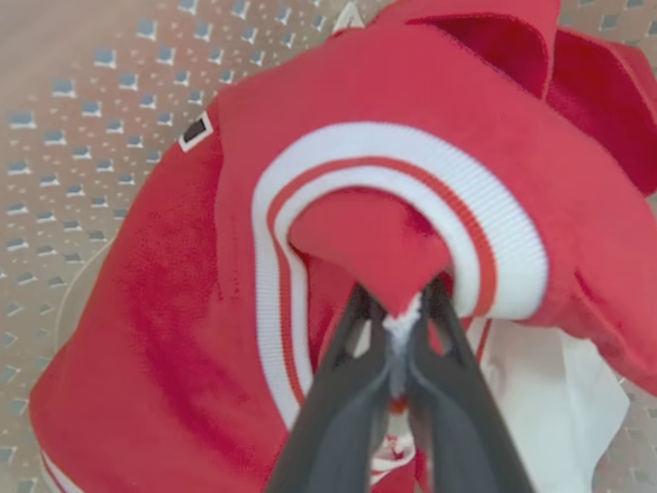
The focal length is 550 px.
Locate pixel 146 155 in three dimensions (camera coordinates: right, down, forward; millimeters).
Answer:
(-62, -31, 195)

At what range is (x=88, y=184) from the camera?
185mm

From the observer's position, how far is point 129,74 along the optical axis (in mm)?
160

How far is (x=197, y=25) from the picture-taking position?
0.529ft

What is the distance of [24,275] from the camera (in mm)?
188

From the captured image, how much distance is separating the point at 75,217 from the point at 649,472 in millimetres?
211

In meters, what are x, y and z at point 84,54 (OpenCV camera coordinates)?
(-0.061, -0.048, 0.142)

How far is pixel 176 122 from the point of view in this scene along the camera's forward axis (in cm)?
19.5

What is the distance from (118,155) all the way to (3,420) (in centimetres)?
9.7

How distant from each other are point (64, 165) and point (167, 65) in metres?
0.043

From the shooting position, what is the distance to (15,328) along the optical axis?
194mm

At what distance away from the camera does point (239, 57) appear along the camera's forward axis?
7.37 inches

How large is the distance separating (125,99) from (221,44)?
1.35 inches

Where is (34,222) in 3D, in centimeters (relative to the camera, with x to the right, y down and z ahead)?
(-9.1, -0.7, 17.8)

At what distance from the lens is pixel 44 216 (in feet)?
0.588

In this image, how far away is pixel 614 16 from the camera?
169mm
